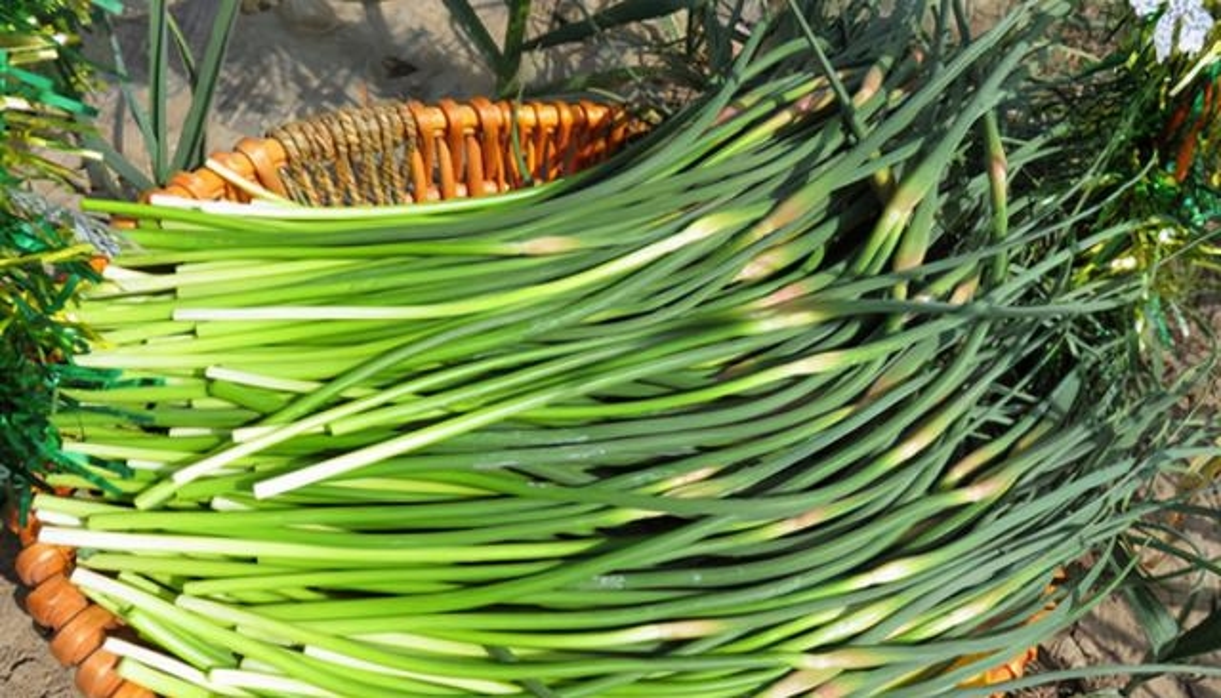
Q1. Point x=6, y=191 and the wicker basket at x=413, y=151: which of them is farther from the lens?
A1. When point x=6, y=191 and the wicker basket at x=413, y=151 are compared by camera distance, the farther is the wicker basket at x=413, y=151.

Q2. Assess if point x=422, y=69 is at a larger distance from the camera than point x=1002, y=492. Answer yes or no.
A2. yes

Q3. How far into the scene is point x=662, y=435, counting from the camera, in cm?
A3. The depth of point x=662, y=435 is 63.1 centimeters.

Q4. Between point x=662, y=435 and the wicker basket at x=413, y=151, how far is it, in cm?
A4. The distance separating the wicker basket at x=413, y=151 and point x=662, y=435 is roughly 23.9 centimeters.

